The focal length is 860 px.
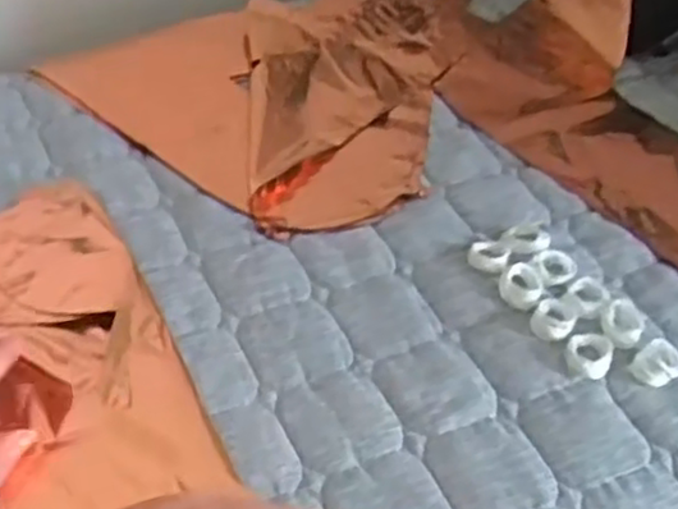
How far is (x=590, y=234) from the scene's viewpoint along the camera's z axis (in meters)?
0.617

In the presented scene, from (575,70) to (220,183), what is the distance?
35.2 cm

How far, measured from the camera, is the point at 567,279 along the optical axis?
0.586 metres

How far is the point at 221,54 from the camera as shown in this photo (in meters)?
0.750

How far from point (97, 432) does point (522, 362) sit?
0.261 m

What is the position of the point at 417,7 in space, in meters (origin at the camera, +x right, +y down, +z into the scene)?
(0.071, -0.226, 0.806)

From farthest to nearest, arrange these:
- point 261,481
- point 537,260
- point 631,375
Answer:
point 537,260 → point 631,375 → point 261,481

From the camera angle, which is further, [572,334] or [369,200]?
[369,200]

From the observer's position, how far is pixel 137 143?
0.671 meters

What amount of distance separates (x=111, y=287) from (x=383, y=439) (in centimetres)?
20.2

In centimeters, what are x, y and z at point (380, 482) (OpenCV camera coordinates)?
(2.3, 13.0, 48.3)

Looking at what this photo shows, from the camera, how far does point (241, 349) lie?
1.780ft

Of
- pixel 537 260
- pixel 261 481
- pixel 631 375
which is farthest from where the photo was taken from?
pixel 537 260

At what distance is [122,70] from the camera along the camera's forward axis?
2.422ft

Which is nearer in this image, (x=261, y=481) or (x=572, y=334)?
(x=261, y=481)

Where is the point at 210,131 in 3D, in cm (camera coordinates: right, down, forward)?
(-10.1, -9.5, 67.4)

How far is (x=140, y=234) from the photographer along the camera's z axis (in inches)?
23.84

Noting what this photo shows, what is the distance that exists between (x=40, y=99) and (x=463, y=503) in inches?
18.56

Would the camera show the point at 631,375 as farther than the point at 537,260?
No

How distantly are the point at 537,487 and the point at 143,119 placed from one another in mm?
412

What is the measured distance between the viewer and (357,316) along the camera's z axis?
0.565 meters

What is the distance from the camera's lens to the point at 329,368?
535 millimetres

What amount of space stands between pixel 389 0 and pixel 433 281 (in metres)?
0.338
